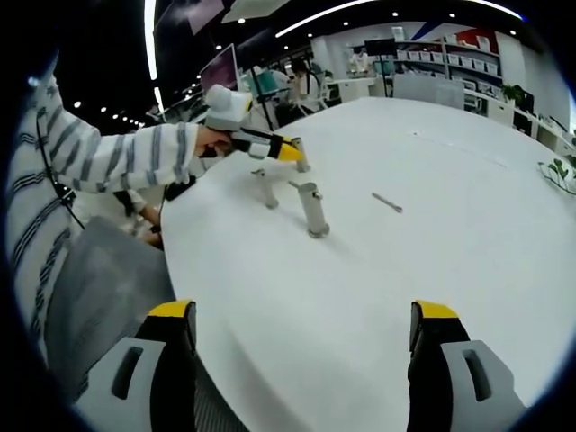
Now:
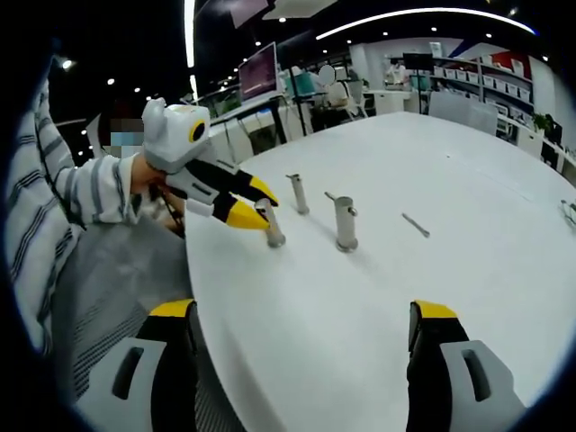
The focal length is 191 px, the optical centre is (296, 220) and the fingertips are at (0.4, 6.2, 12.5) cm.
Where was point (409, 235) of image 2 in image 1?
[381, 213]
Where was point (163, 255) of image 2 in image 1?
[147, 269]
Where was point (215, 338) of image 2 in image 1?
[209, 338]
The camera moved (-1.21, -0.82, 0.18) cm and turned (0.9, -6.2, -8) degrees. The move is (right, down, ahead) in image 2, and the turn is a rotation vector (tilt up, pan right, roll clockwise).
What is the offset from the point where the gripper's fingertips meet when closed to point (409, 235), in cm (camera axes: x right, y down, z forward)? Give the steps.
Match in image 1: (381, 213)
Lens distortion: too large to triangulate
Depth by eye: about 21.2 cm
Right of the camera: about 14.3 cm
Down from the camera: about 2.0 cm
Offset = (right, down, depth) - fingertips = (14.3, 2.0, 21.2) - (0.4, 6.2, 12.5) = (13.9, -4.2, 8.7) cm
Between the fingers? no
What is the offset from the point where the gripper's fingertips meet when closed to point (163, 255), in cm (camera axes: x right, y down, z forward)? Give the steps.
Match in image 1: (147, 269)
Lens distortion: too large to triangulate
Depth by eye: about 25.0 cm
Right of the camera: about -21.6 cm
Down from the camera: about 5.7 cm
Offset = (right, down, depth) - fingertips = (-21.6, 5.7, 25.0) - (0.4, 6.2, 12.5) = (-22.0, -0.5, 12.5) cm
Between the fingers? no
